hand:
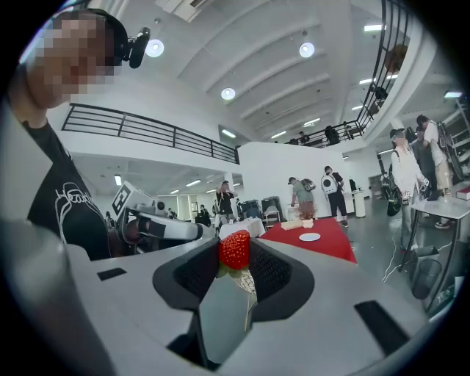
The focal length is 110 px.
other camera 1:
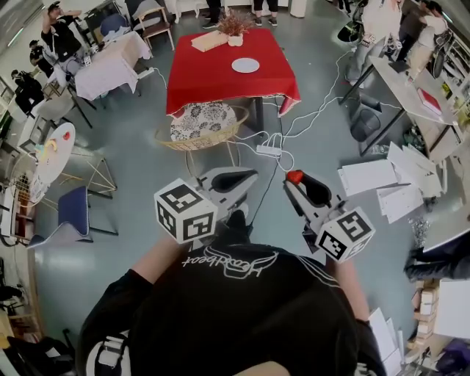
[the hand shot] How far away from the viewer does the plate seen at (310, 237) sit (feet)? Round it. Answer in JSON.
{"result_ft": 2}

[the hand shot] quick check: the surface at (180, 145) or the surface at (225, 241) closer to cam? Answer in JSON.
{"result": "surface at (225, 241)"}

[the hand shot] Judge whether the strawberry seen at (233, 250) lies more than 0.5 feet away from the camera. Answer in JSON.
{"result": false}

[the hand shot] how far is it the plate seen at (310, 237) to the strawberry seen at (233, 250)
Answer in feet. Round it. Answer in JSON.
{"result_ft": 3}

